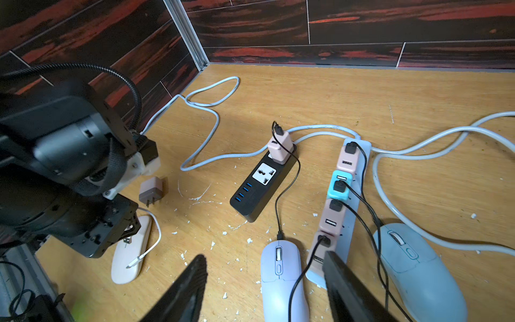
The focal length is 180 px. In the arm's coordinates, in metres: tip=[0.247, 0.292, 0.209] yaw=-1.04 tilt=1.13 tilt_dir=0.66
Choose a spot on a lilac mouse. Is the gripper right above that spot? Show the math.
Lilac mouse: at (281, 273)
Going straight down, the gripper lands at: (299, 289)
Gap right in the image ≈ -0.022 m
Gap up in the image ≈ 0.016 m
Image right, in the arm's axes = (cos(yaw), sin(yaw)) = (cos(-1.04), sin(-1.04)) = (0.506, -0.862)
Image up, in the arm's axes = (-sin(yaw), cos(yaw)) = (0.862, 0.506)
Move = gap right · image right + gap up · image up = -0.022 · (0.506, -0.862) + 0.016 · (0.862, 0.506) = (0.003, 0.027) m
New position = tip + move = (0.247, 0.292) + (0.003, 0.027) = (0.250, 0.319) m
Distance to move = √(0.003² + 0.027²) = 0.027 m
Lined up (within 0.02 m)? 0.027 ≥ 0.02, so no
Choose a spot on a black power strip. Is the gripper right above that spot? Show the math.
Black power strip: at (251, 201)
Going straight down, the gripper lands at: (299, 289)
Gap right in the image ≈ -0.069 m
Gap up in the image ≈ 0.118 m
Image right, in the arm's axes = (cos(yaw), sin(yaw)) = (cos(-1.04), sin(-1.04)) = (0.506, -0.862)
Image up, in the arm's axes = (-sin(yaw), cos(yaw)) = (0.862, 0.506)
Move = gap right · image right + gap up · image up = -0.069 · (0.506, -0.862) + 0.118 · (0.862, 0.506) = (0.067, 0.119) m
New position = tip + move = (0.247, 0.292) + (0.067, 0.119) = (0.314, 0.411) m
Distance to move = √(0.067² + 0.119²) = 0.137 m
Lined up (within 0.02 m)? 0.137 ≥ 0.02, so no
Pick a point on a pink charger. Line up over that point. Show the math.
Pink charger: at (150, 190)
Going straight down, the gripper lands at: (299, 289)
Gap right in the image ≈ -0.298 m
Gap up in the image ≈ 0.166 m
Image right, in the arm's axes = (cos(yaw), sin(yaw)) = (cos(-1.04), sin(-1.04)) = (0.506, -0.862)
Image up, in the arm's axes = (-sin(yaw), cos(yaw)) = (0.862, 0.506)
Move = gap right · image right + gap up · image up = -0.298 · (0.506, -0.862) + 0.166 · (0.862, 0.506) = (-0.008, 0.341) m
New position = tip + move = (0.247, 0.292) + (-0.008, 0.341) = (0.239, 0.633) m
Distance to move = √((-0.008)² + 0.341²) = 0.341 m
Lined up before moving (within 0.02 m)? 0.341 ≥ 0.02, so no
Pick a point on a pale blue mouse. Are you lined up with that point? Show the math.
Pale blue mouse: at (417, 267)
Going straight down, the gripper lands at: (299, 289)
Gap right in the image ≈ 0.135 m
Gap up in the image ≈ 0.019 m
Image right, in the arm's axes = (cos(yaw), sin(yaw)) = (cos(-1.04), sin(-1.04)) = (0.506, -0.862)
Image up, in the arm's axes = (-sin(yaw), cos(yaw)) = (0.862, 0.506)
Move = gap right · image right + gap up · image up = 0.135 · (0.506, -0.862) + 0.019 · (0.862, 0.506) = (0.085, -0.107) m
New position = tip + move = (0.247, 0.292) + (0.085, -0.107) = (0.332, 0.185) m
Distance to move = √(0.085² + (-0.107)²) = 0.137 m
Lined up (within 0.02 m)? 0.137 ≥ 0.02, so no
